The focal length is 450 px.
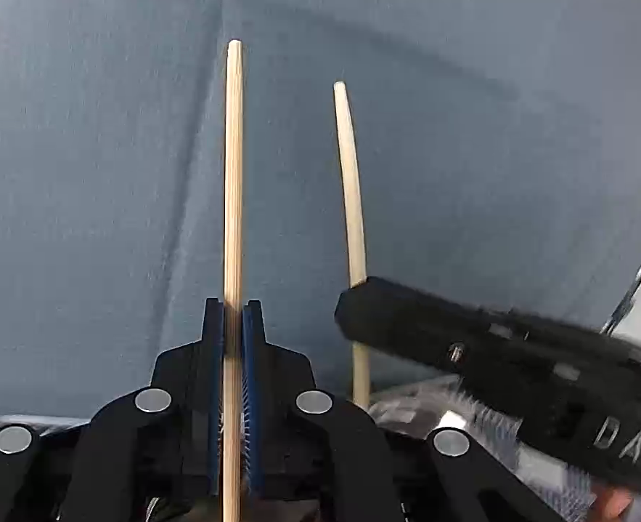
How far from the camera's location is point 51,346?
9.20 inches

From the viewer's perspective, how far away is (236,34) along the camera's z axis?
16.8 cm

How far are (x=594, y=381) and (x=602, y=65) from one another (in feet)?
1.089

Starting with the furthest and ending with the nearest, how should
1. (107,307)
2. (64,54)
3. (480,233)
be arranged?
1. (480,233)
2. (107,307)
3. (64,54)

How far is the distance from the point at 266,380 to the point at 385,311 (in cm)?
6.0

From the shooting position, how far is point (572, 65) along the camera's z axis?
27.8 centimetres

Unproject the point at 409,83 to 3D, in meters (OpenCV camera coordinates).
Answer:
(0.050, -0.092, 0.222)

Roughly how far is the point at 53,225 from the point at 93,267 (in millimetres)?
33

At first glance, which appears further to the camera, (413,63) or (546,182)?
(546,182)

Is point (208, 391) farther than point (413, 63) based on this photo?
No

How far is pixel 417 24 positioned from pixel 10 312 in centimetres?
27.1

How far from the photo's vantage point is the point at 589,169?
0.370 meters

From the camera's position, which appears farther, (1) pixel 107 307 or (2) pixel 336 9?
(1) pixel 107 307

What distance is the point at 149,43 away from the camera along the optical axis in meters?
0.154

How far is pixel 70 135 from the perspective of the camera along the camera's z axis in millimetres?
163

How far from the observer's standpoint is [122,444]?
6.2 centimetres

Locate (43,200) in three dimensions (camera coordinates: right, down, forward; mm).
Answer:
(-127, -26, 176)

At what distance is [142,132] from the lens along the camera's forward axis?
17.8 centimetres

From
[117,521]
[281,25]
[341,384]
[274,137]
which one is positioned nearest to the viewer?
[117,521]

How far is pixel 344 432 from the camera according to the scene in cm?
7.3

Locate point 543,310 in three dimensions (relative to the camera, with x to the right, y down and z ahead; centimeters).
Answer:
(28.2, 6.8, 51.1)

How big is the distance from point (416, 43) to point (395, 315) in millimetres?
149

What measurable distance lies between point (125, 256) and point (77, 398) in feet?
0.454
